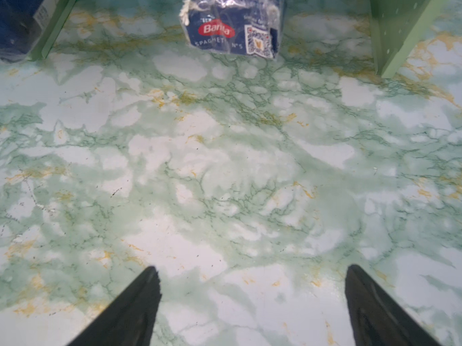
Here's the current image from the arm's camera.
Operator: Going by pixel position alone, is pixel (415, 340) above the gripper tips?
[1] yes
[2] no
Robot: [2]
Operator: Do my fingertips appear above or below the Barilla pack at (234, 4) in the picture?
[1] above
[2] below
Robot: [2]
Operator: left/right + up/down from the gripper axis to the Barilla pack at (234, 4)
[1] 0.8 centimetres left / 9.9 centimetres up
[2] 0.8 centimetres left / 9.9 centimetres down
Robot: [1]
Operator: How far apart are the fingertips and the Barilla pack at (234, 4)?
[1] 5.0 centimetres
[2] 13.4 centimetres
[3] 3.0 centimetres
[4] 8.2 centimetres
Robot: [2]
